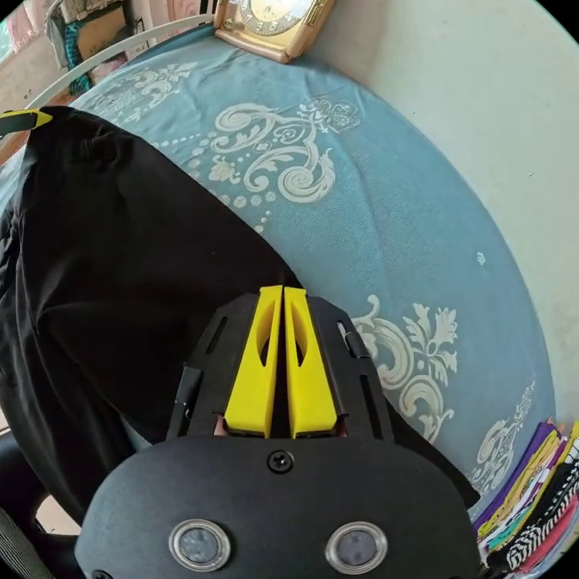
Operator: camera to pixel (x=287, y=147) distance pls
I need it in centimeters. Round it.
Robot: I'd say 26 centimeters.
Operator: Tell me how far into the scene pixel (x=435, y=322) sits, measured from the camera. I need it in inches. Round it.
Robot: That's 9 inches.
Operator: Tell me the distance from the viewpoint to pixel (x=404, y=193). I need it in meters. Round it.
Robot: Maybe 0.26 meters.
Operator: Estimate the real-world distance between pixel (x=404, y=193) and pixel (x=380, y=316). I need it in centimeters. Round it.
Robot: ~17 centimeters
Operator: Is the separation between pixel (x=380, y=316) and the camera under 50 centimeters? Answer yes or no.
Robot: yes
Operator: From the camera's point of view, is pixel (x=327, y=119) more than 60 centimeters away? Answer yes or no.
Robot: no
